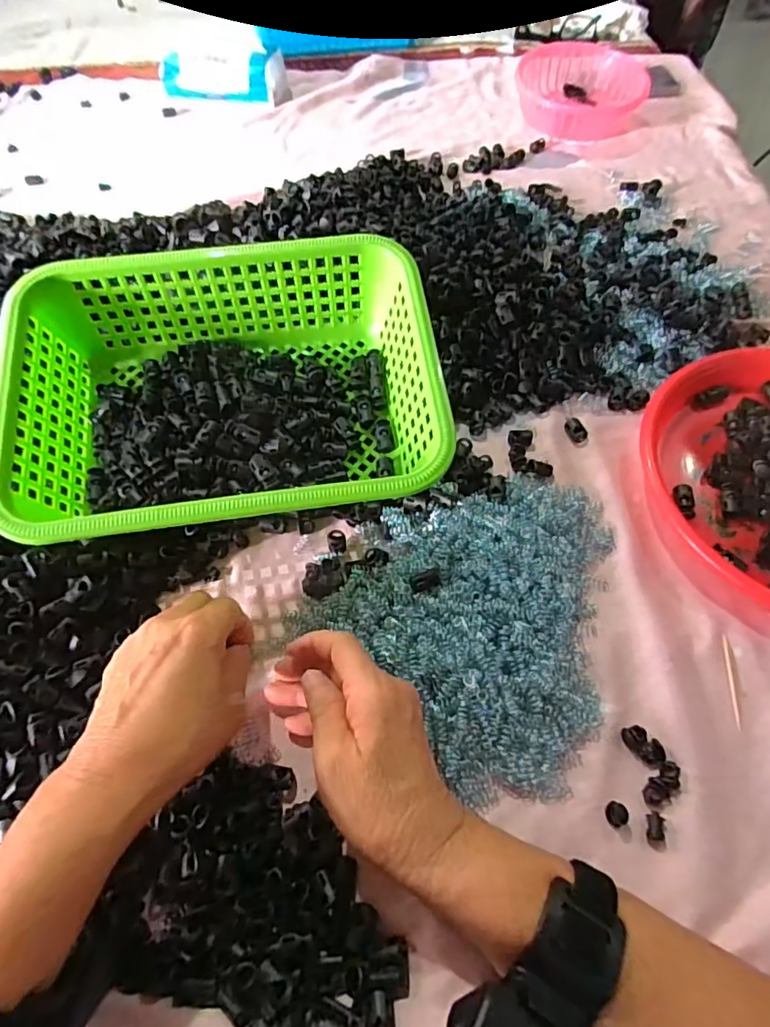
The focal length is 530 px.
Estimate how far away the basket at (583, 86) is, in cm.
74.2
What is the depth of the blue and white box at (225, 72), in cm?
77.3
